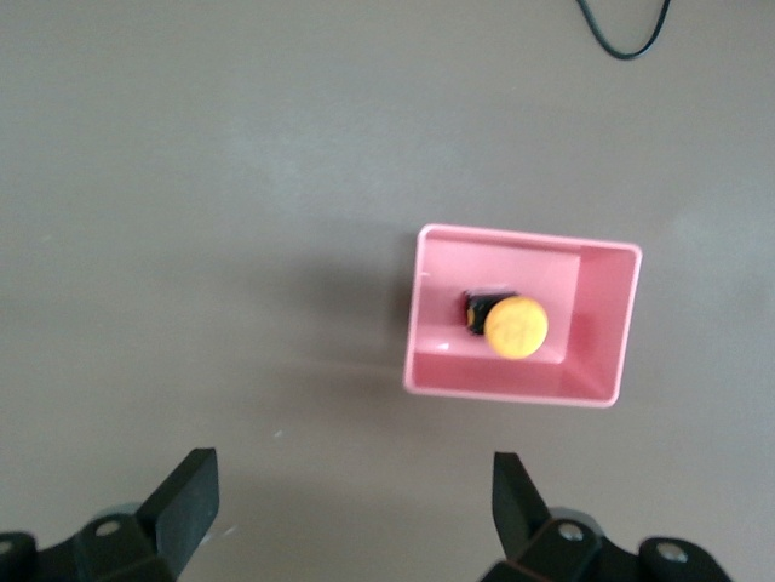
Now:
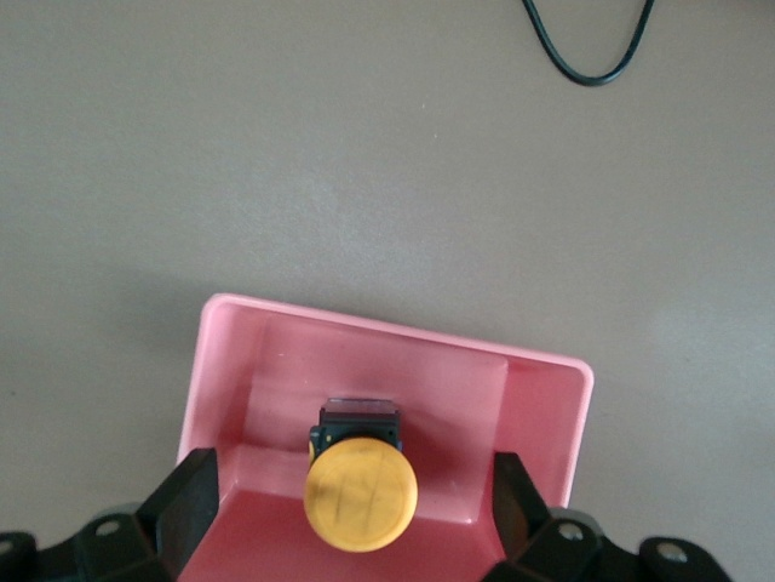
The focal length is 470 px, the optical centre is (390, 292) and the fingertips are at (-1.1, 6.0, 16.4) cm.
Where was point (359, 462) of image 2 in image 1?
[516, 308]
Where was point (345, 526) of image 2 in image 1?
[510, 344]
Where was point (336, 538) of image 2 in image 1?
[505, 351]
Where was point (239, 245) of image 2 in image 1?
[399, 196]
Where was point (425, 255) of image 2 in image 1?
[521, 190]
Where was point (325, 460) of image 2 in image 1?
[496, 309]
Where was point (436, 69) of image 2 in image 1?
[520, 60]
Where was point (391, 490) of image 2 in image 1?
[534, 322]
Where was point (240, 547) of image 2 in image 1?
[432, 375]
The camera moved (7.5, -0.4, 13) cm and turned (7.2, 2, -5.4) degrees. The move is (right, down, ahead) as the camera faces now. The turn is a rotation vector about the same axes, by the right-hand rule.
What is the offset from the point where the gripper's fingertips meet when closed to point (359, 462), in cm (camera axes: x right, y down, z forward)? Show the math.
In image 1: (516, 308)
Lens distortion: small
With the camera's turn undone = (516, 308) rotated by (-7.2, -2, 5.4) degrees = (495, 378)
Disparity in x = 495 - 359 = 136 px
Pixels from centre = 495 - 390 = 105 px
Depth = (focal length * move right - pixels from centre * move ahead) / disparity = (470 * 7.5 - 105 * 13) / 136 = (3525 - 1365) / 136 = 2160 / 136 = 15.9 cm
Right of the camera = (x - centre x) * depth / focal length = (359 - 390) * 15.9 / 470 = -1.0 cm
Down from the camera = (y - centre y) * depth / focal length = (462 - 292) * 15.9 / 470 = 5.8 cm
From the fingertips = (right, down, depth) - fingertips = (-1.0, 5.8, 15.9) - (-1.1, 6.0, 16.4) = (0.1, -0.2, -0.5) cm
If I closed now, would that point be between the fingertips? yes
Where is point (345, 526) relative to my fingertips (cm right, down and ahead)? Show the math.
In image 1: (510, 344)
Lens distortion: small
With the camera's turn undone = (510, 344) rotated by (-7.2, -2, 5.4) degrees = (487, 415)
Disparity in x = 487 - 345 = 142 px
Pixels from centre = 487 - 390 = 97 px
Depth = (focal length * move right - pixels from centre * move ahead) / disparity = (470 * 7.5 - 97 * 13) / 142 = (3525 - 1261) / 142 = 2264 / 142 = 15.9 cm
Right of the camera = (x - centre x) * depth / focal length = (345 - 390) * 15.9 / 470 = -1.5 cm
Down from the camera = (y - centre y) * depth / focal length = (526 - 292) * 15.9 / 470 = 7.9 cm
From the fingertips = (right, down, depth) - fingertips = (-1.5, 7.9, 15.9) - (-1.1, 6.0, 16.4) = (-0.4, 1.9, -0.5) cm
If I closed now, would that point be between the fingertips? no
